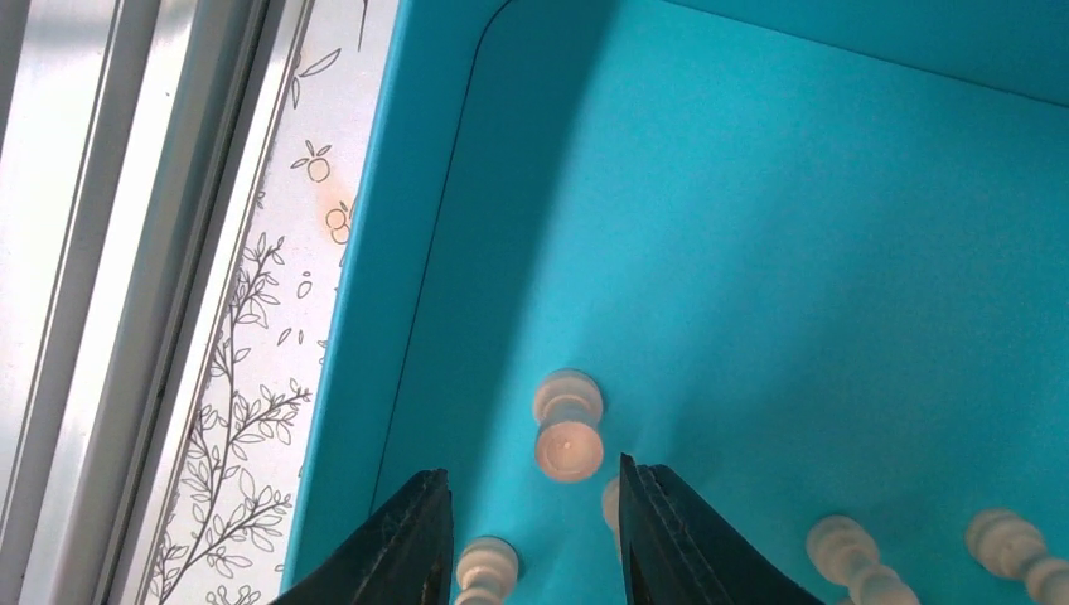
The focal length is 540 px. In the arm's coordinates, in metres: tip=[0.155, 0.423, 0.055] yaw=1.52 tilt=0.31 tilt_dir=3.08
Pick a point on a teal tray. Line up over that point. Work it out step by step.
Teal tray: pixel (782, 227)
Where the gripper would land: (548, 467)
Offset right in the picture ≈ 0.056 m
Offset up in the picture ≈ 0.047 m
Picture right, in the arm's axes = (cos(yaw), sin(yaw)) = (cos(1.52), sin(1.52)) = (0.051, 0.999)
Picture up, in the arm's axes = (-sin(yaw), cos(yaw)) = (-0.999, 0.051)
Move = offset right × picture right + offset up × picture up = 0.056 × (0.051, 0.999) + 0.047 × (-0.999, 0.051) = (-0.044, 0.058) m
New position = tip + move = (0.155, 0.423) + (-0.044, 0.058) = (0.111, 0.481) m
Distance to move = √((-0.044)² + 0.058²) = 0.073 m
Lined up before moving (within 0.02 m)? 0.073 ≥ 0.02, so no
